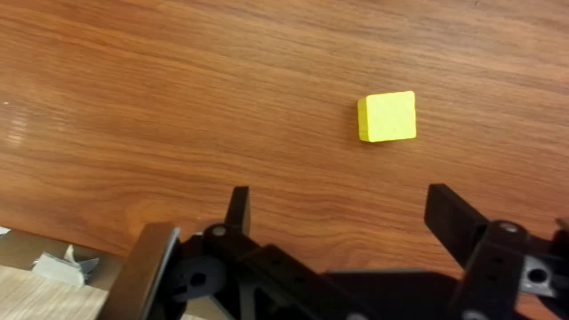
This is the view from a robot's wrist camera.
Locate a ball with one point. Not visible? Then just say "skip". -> skip
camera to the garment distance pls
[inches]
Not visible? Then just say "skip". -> skip
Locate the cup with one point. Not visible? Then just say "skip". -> skip
